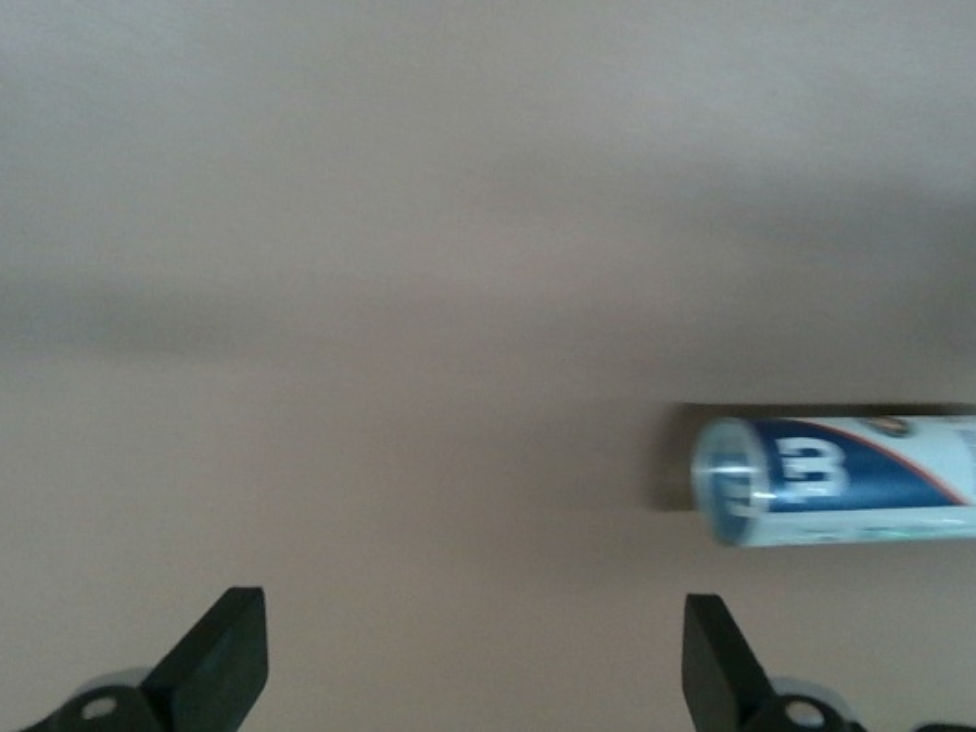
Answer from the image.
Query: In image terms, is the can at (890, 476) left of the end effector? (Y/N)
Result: N
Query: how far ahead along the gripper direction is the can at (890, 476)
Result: ~194 mm
